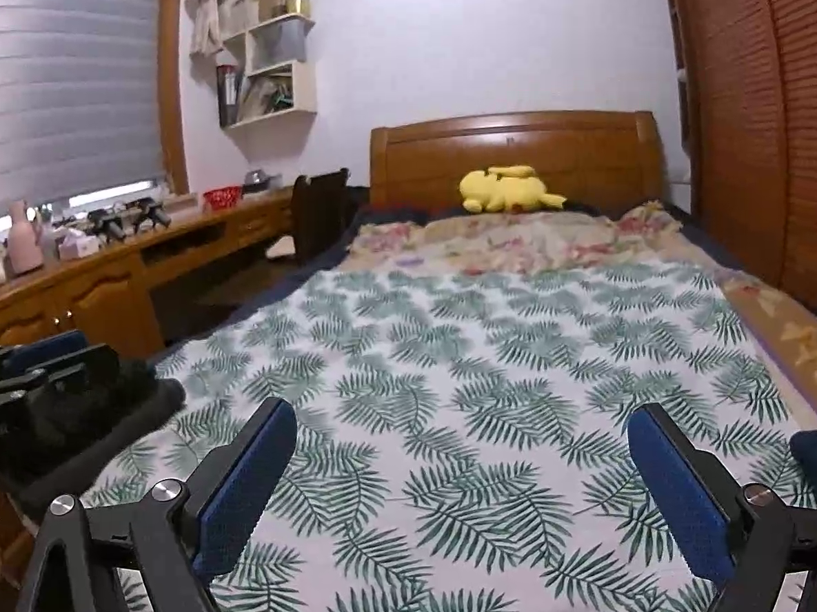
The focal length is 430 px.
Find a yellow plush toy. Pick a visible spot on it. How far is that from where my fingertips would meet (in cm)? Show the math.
Where the fingertips would meet: at (465, 400), depth ≈ 12.9 cm
Yellow plush toy: at (502, 188), depth ≈ 183.6 cm
Ahead = object depth − fingertip depth = 183.6 − 12.9 = 170.7 cm
Right of the fingertips ≈ 17.6 cm
Down from the fingertips ≈ -45.6 cm
Straight-line distance = √(ahead² + right² + down²) = √(170.7² + 17.6² + (-45.6)²) = 177.6 cm
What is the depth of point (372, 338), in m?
0.86
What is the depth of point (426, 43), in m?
1.98
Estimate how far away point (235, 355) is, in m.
0.81
